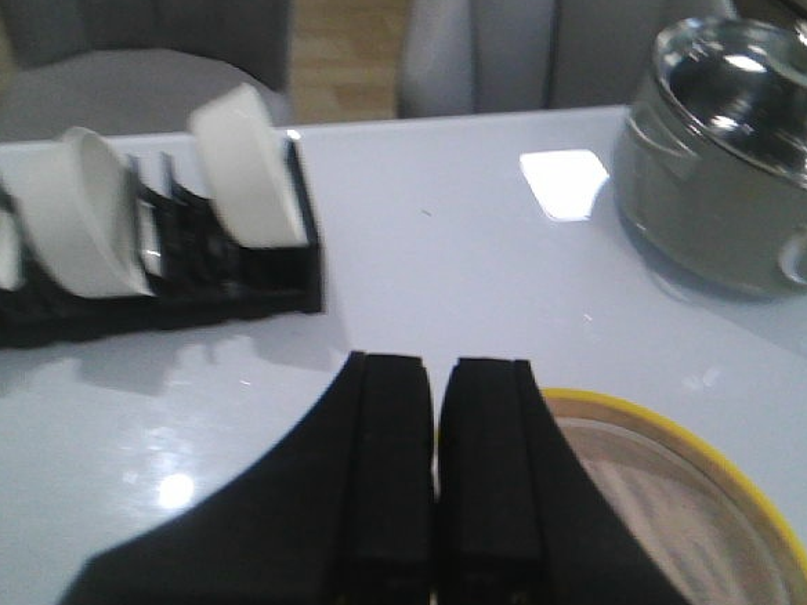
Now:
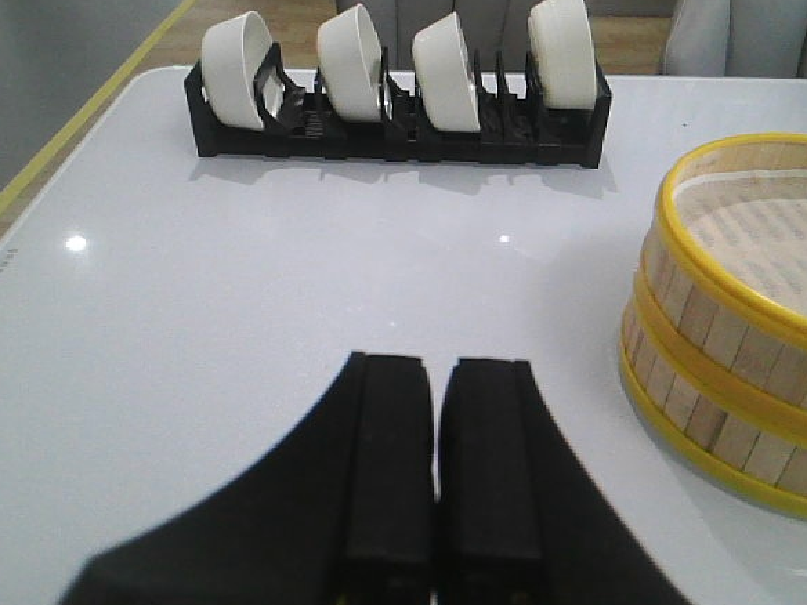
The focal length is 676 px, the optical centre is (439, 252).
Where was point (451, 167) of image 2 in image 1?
[121, 343]
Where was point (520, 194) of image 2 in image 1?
[219, 380]
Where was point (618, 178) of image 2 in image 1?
[350, 325]
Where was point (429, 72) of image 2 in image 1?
[51, 243]
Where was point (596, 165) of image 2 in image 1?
[321, 309]
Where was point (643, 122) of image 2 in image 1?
[380, 213]
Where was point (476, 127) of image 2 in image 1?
[146, 291]
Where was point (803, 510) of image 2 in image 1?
out of view
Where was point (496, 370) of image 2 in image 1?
on the gripper
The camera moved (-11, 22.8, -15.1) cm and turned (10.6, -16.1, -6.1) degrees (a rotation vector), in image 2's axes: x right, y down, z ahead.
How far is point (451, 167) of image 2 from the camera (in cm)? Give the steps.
In image 1: (121, 343)
Lens distortion: small
With the camera's turn undone = (121, 343) rotated by (-10.6, 16.1, 6.1) degrees = (310, 438)
Disparity in y = 438 - 167 = 271 px
Pixels from centre = 438 - 252 = 186 px
Depth = (focal length × move down - pixels from centre × move ahead) / disparity = (676 × 22.8 - 186 × (-15.1)) / 271 = (15412.8 - (-2808.6)) / 271 = 18221.4 / 271 = 67.2 cm
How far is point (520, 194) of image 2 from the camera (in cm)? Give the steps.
In image 1: (219, 380)
Lens distortion: small
With the camera's turn undone = (219, 380) rotated by (-10.6, 16.1, 6.1) degrees = (392, 491)
Disparity in y = 491 - 194 = 297 px
Pixels from centre = 491 - 252 = 239 px
Depth = (focal length × move down - pixels from centre × move ahead) / disparity = (676 × 22.8 - 239 × (-15.1)) / 297 = (15412.8 - (-3608.9)) / 297 = 19021.7 / 297 = 64.0 cm
